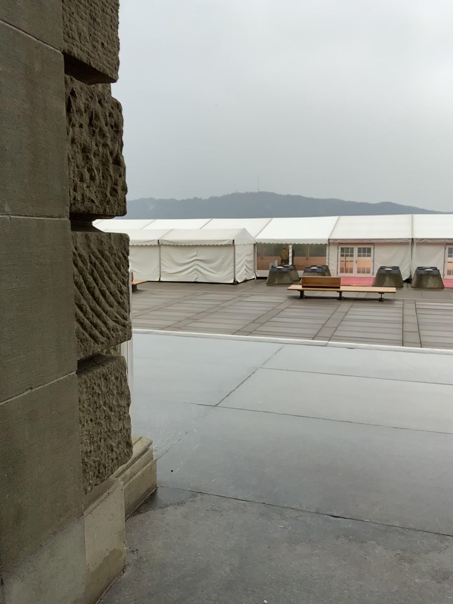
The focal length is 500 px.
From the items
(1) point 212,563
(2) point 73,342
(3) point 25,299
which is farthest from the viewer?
(1) point 212,563

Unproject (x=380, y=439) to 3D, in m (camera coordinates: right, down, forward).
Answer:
(1.06, 0.96, 3.49)

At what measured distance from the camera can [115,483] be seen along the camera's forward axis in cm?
206

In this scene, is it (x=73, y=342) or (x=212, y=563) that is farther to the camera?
(x=212, y=563)

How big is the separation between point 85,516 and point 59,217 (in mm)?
1065

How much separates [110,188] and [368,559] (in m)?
1.89

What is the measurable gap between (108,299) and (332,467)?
1905 millimetres

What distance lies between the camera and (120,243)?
1.99 meters

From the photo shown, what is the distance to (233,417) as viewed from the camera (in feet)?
12.9

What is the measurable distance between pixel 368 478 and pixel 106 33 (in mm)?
2608

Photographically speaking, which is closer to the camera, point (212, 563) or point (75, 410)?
point (75, 410)

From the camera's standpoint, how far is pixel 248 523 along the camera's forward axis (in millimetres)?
2479

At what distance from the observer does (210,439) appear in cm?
352

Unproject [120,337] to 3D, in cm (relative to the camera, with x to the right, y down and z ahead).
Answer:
(-43, 15, 202)

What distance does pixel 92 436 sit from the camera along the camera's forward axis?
1.85m

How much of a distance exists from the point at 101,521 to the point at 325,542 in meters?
1.04

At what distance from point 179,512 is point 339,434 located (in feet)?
4.76

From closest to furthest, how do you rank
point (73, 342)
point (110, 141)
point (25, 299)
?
point (25, 299) → point (73, 342) → point (110, 141)

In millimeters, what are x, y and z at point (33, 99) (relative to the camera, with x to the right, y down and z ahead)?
(-561, -581, 1455)

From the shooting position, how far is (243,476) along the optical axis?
296 cm

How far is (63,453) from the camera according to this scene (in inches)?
65.0

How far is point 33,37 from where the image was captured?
1.44m
